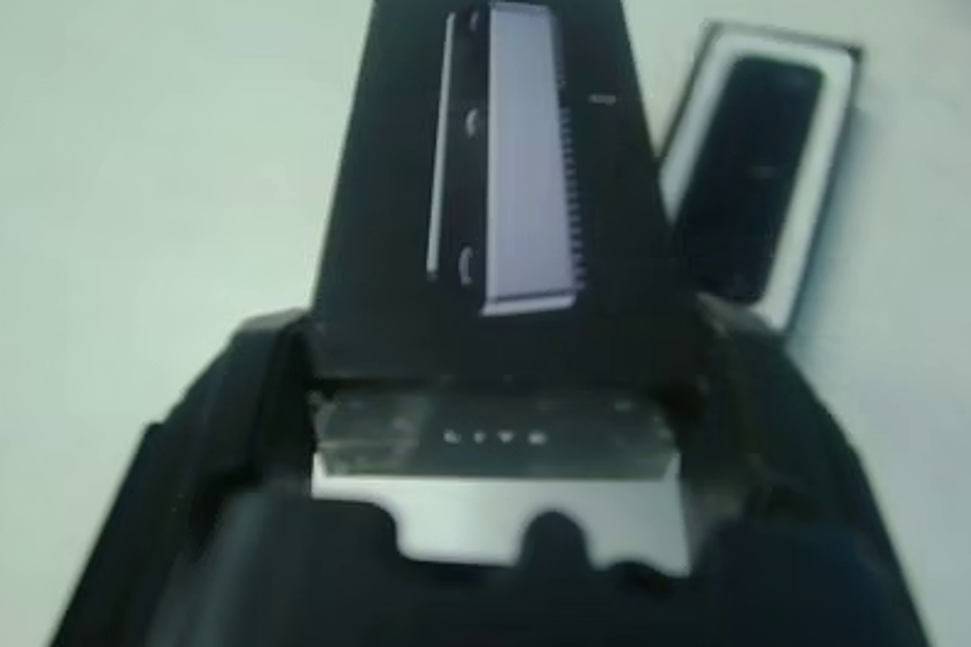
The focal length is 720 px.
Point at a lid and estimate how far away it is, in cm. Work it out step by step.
Pixel: (501, 194)
Endpoints: (339, 178), (655, 188)
Apparent size = √((655 - 339)² + (188 - 178)²) = 316 px
Actual size ≈ 5.1 cm
Distance from the camera = focal length · actual size / apparent size = 720 · 5.1 / 316 = 11.6 cm
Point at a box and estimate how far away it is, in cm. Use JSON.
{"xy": [842, 121], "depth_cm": 22.2}
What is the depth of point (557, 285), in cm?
10.6
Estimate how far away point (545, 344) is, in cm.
10.0
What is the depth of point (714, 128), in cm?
22.7
